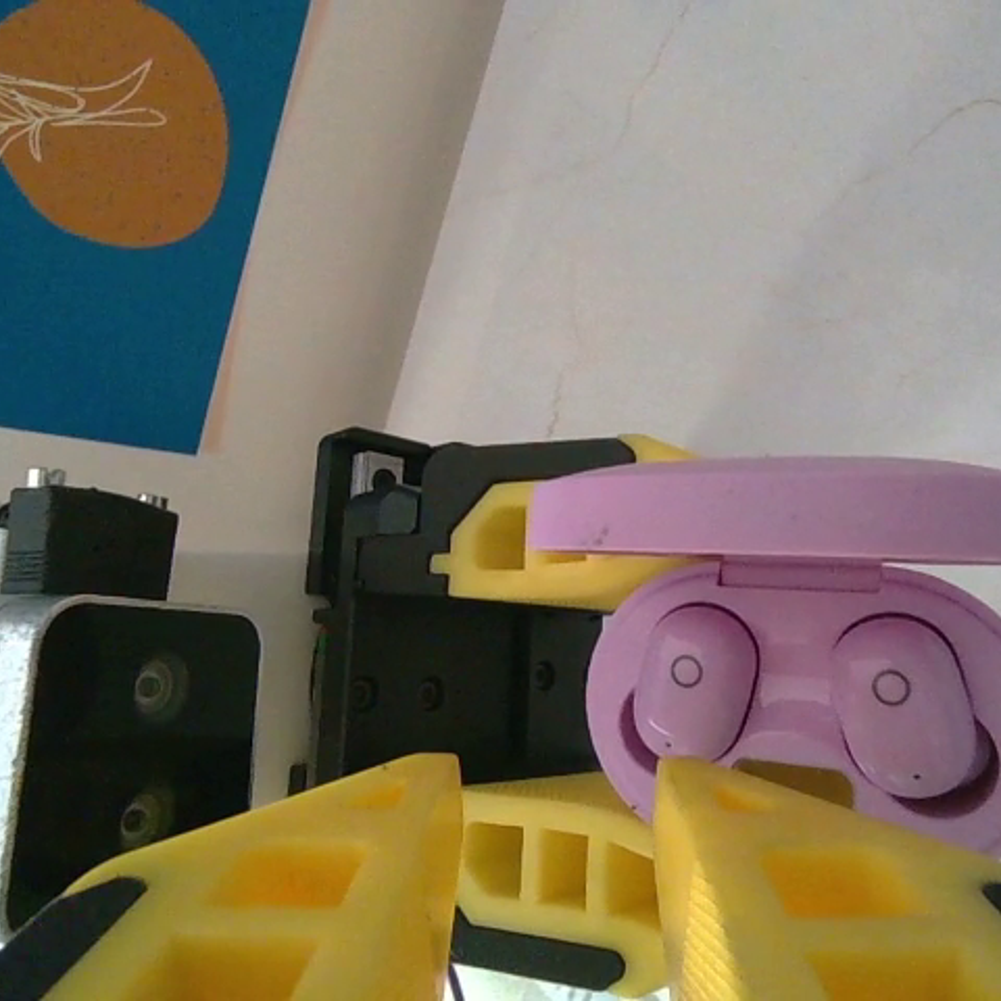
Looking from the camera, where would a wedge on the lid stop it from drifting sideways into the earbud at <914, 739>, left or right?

right

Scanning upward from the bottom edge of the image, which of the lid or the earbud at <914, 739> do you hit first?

the earbud

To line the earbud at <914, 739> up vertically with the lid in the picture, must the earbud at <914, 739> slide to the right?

no

